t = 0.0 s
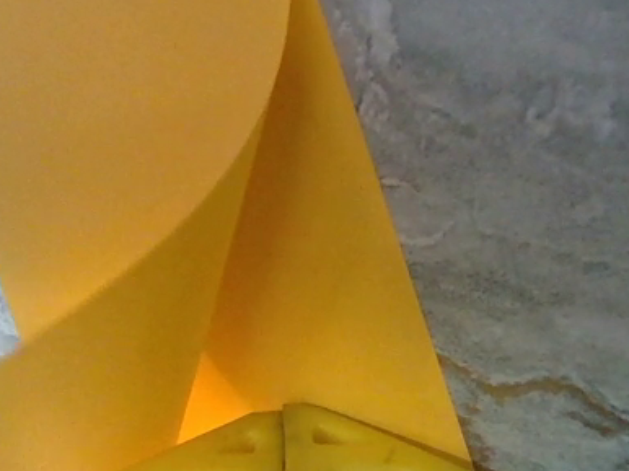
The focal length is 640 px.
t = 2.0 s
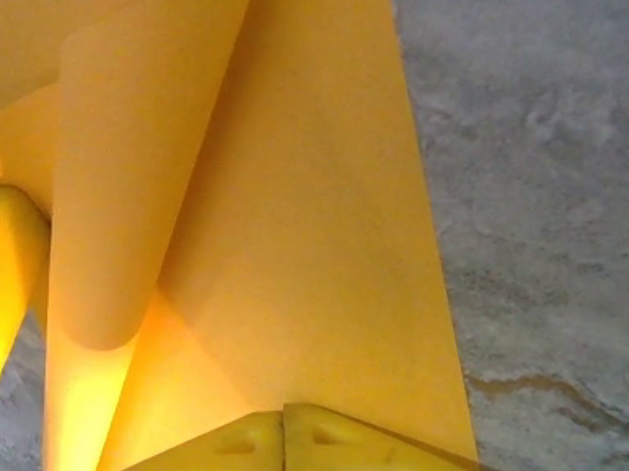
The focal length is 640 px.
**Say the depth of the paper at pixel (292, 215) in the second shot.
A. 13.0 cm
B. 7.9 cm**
B

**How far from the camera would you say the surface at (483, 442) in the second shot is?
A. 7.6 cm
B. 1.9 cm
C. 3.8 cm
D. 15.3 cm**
A

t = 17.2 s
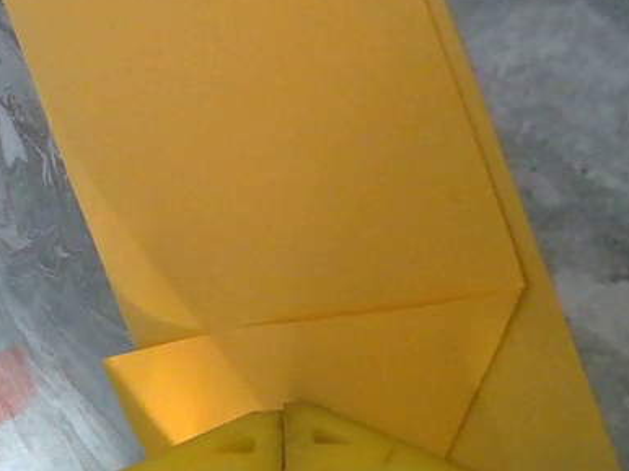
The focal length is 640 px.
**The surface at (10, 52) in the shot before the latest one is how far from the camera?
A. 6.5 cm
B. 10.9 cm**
B

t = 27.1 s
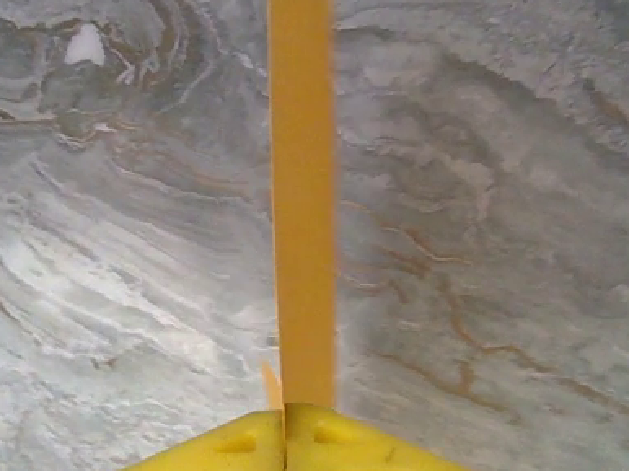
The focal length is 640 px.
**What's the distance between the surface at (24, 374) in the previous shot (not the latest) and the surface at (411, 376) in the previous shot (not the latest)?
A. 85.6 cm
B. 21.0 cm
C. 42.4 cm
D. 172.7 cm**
B

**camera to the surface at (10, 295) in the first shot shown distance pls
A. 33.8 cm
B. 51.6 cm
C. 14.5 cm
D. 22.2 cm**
C

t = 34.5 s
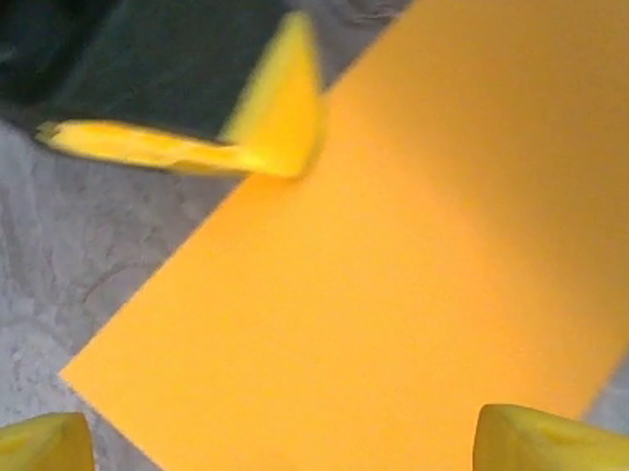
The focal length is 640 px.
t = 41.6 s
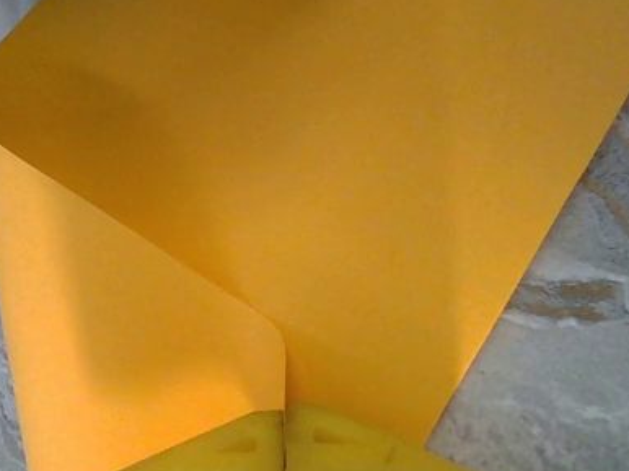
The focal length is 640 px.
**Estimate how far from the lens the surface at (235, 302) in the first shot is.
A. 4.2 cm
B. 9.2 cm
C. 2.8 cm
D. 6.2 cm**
B

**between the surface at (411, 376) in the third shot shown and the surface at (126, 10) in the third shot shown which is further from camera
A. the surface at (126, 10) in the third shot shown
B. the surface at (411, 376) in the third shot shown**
A

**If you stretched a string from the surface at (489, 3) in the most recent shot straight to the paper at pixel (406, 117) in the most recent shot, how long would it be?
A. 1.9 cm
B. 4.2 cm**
A

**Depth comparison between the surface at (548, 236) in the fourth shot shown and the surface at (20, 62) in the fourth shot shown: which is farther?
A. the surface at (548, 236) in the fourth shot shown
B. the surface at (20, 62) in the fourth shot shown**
B

